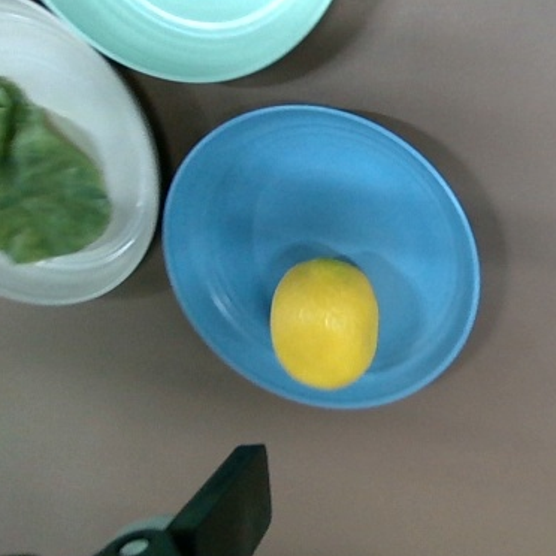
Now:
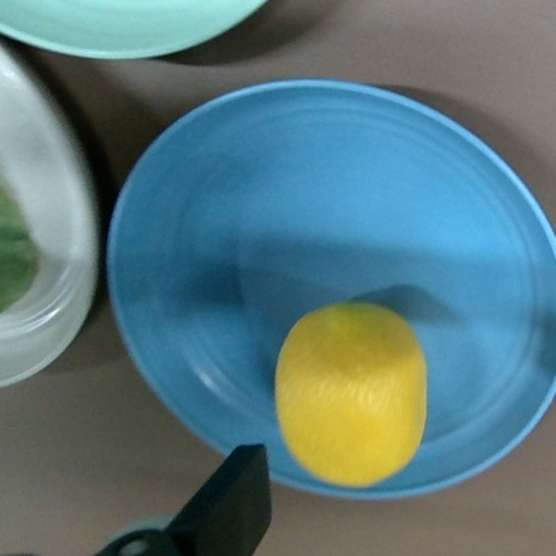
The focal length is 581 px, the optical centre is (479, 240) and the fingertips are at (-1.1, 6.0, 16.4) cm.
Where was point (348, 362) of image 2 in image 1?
[321, 296]
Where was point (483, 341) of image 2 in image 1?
[422, 297]
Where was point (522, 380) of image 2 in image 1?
[447, 327]
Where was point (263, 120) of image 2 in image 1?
[276, 129]
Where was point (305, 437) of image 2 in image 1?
[287, 345]
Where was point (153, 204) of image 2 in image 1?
[196, 183]
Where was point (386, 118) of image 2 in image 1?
[362, 134]
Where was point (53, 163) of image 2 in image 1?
[130, 146]
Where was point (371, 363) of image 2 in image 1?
[336, 299]
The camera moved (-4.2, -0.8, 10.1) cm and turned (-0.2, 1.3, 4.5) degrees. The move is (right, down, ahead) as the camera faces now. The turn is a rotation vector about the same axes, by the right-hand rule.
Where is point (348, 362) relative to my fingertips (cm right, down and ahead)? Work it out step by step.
Match in image 1: (321, 296)
Lens distortion: small
With the camera's turn undone = (321, 296) rotated by (0.2, -1.3, -4.5) degrees = (312, 307)
Shift in y = 307 - 362 = -55 px
Pixels from centre = 307 - 240 = 67 px
Depth = (focal length * move down - pixels from centre * move ahead) / shift = (581 * (-0.8) - 67 * 10.1) / (-55) = (-464.8 - 676.7) / (-55) = -1141.5 / (-55) = 20.8 cm
Right of the camera = (x - centre x) * depth / focal length = (348 - 479) * 20.8 / 581 = -4.7 cm
Down from the camera = (y - centre y) * depth / focal length = (362 - 240) * 20.8 / 581 = 4.4 cm
From the fingertips = (right, down, depth) - fingertips = (-4.7, 4.4, 20.8) - (-1.1, 6.0, 16.4) = (-3.6, -1.6, 4.4) cm
Between the fingers? no
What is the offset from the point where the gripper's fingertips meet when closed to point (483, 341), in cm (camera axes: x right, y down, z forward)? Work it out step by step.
Match in image 1: (422, 297)
Lens distortion: small
With the camera's turn undone = (422, 297) rotated by (0.2, -1.3, -4.5) degrees = (413, 300)
Shift in x = 413 - 483 = -70 px
Pixels from centre = 413 - 479 = -66 px
Depth = (focal length * move right - pixels from centre * move ahead) / shift = (581 * (-4.2) - (-66) * 10.1) / (-70) = (-2440.2 - (-666.6)) / (-70) = -1773.6 / (-70) = 25.3 cm
Right of the camera = (x - centre x) * depth / focal length = (483 - 479) * 25.3 / 581 = 0.2 cm
Down from the camera = (y - centre y) * depth / focal length = (341 - 240) * 25.3 / 581 = 4.4 cm
From the fingertips = (right, down, depth) - fingertips = (0.2, 4.4, 25.3) - (-1.1, 6.0, 16.4) = (1.3, -1.6, 8.9) cm
Between the fingers? no
